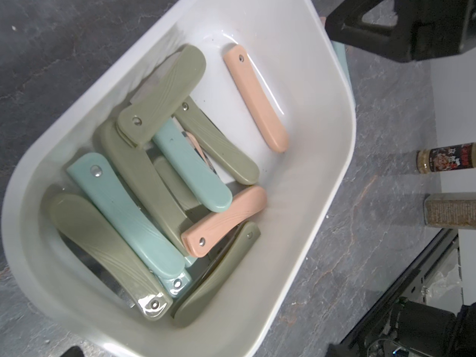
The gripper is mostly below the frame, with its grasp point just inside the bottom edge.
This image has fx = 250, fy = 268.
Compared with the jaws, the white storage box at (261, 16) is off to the right.
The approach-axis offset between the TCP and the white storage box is 18.6 centimeters.
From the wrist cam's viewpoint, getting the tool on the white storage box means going up.
